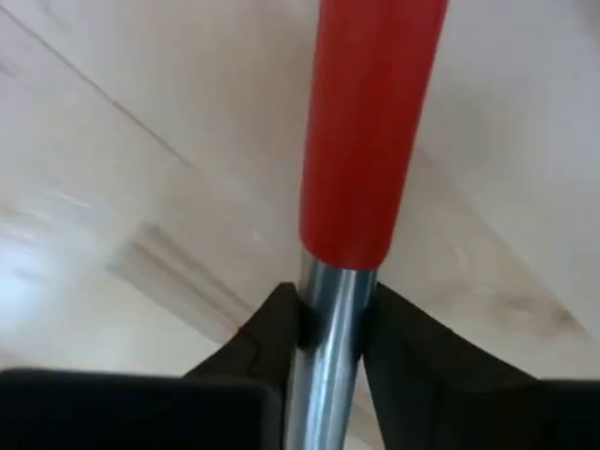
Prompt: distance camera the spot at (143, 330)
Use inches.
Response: 5.1 inches.

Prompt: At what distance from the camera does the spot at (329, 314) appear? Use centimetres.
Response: 8.8 centimetres.

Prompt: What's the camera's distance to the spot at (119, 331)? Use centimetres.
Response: 13.1 centimetres.

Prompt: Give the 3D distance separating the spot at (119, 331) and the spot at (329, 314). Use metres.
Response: 0.080 metres.

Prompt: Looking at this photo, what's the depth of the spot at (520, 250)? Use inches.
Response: 4.6 inches.

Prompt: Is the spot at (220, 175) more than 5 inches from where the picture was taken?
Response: No.

